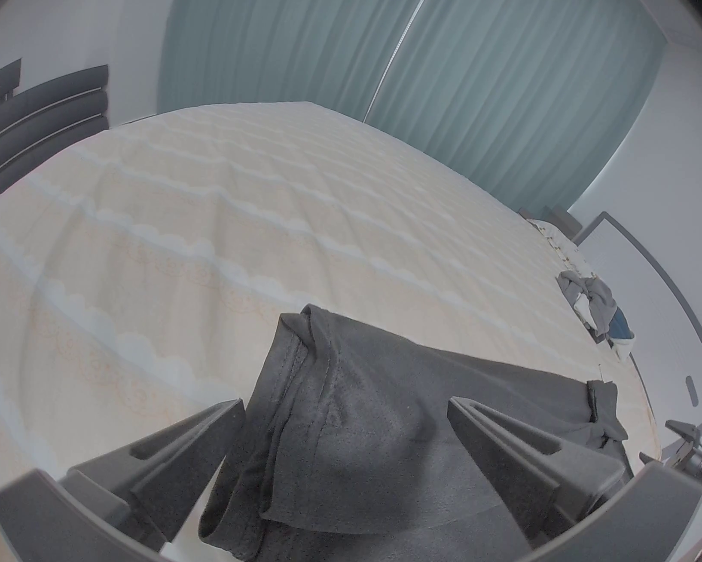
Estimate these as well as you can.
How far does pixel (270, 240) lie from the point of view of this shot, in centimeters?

17.6

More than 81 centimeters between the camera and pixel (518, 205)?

yes

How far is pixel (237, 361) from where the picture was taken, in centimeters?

10.6

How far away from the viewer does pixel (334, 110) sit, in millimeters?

1189

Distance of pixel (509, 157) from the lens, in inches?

47.5

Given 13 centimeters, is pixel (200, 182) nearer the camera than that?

no

